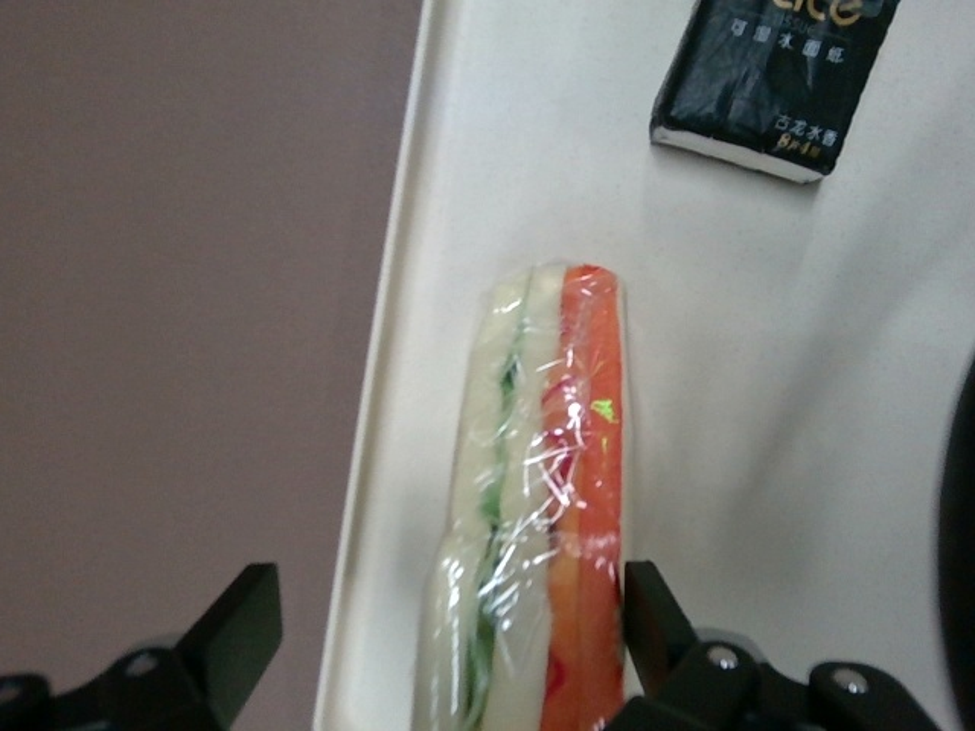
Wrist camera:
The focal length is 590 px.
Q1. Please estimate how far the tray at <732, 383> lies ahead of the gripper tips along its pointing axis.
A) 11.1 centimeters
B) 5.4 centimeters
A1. B

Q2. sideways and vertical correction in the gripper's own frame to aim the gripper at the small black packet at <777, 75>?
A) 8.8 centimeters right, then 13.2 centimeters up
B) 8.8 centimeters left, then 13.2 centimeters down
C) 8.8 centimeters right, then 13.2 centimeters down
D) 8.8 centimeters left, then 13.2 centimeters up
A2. A

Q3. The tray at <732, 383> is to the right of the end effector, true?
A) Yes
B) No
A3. A

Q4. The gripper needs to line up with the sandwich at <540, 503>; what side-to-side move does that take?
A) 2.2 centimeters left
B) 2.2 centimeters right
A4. B

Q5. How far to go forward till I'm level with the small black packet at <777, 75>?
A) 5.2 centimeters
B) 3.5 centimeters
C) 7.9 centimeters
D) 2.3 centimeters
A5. D

